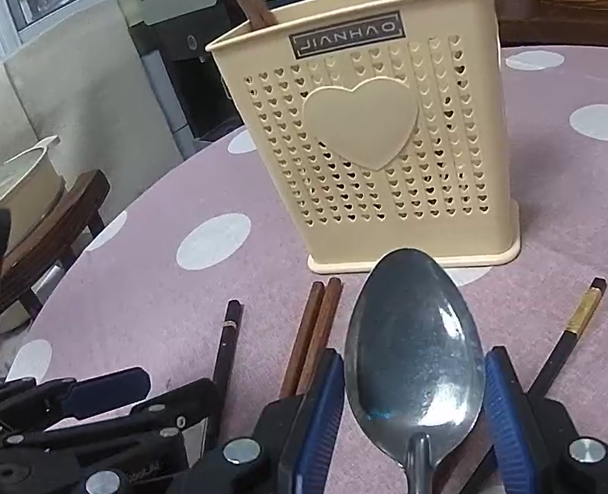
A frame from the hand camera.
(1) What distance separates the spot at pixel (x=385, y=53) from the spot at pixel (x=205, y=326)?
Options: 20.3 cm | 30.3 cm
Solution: 20.3 cm
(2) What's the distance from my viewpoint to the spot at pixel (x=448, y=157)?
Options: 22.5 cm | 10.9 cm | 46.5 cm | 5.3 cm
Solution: 22.5 cm
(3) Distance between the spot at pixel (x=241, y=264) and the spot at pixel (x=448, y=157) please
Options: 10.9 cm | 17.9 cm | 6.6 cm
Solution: 17.9 cm
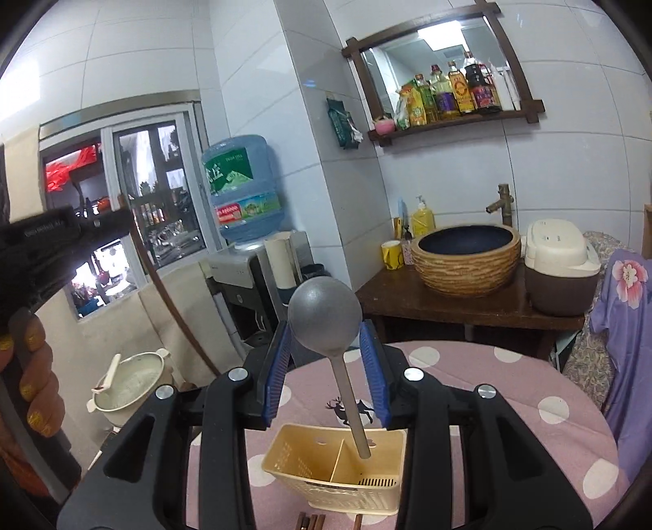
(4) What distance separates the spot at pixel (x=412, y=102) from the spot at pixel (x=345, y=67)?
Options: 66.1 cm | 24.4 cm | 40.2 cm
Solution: 40.2 cm
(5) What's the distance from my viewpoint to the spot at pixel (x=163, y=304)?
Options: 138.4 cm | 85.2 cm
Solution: 85.2 cm
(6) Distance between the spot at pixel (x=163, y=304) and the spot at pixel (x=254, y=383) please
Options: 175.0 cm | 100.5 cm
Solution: 100.5 cm
